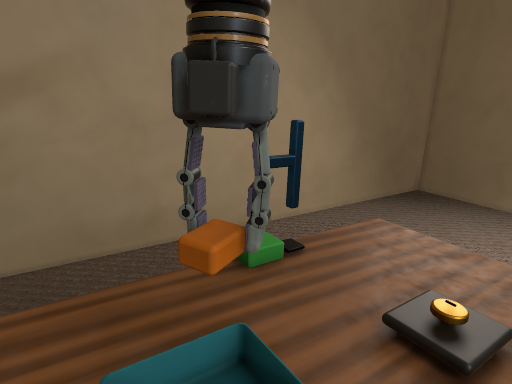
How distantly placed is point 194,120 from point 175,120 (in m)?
2.210

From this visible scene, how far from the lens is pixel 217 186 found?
8.824ft

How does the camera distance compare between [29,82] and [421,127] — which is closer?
[29,82]

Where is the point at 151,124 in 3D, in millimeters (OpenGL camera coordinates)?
(-720, 465, -2276)

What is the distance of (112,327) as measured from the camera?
1.499 feet

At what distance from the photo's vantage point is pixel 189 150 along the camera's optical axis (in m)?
0.276

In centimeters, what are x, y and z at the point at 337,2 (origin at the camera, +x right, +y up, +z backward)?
(72.1, 167.6, -291.9)

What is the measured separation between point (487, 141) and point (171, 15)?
11.611ft

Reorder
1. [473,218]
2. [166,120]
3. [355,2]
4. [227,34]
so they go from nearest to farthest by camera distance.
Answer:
[227,34]
[166,120]
[355,2]
[473,218]

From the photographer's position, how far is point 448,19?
3.866m

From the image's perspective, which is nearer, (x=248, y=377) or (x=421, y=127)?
(x=248, y=377)

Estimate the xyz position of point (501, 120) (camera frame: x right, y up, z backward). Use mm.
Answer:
(2644, 770, -3555)

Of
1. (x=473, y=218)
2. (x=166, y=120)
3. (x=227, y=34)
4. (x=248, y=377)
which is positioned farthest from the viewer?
(x=473, y=218)

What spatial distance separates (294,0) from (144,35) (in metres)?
1.288

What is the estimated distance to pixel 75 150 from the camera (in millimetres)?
2056

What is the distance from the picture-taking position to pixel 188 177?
0.282 meters

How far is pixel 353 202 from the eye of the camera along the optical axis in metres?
3.734

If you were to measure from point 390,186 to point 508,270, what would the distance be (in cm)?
360.5

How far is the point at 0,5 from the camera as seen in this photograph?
1.704m

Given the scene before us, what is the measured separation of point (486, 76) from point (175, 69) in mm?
4412

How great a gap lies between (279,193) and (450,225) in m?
1.664

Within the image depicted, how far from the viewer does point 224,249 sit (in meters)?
0.265

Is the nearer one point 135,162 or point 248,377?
point 248,377
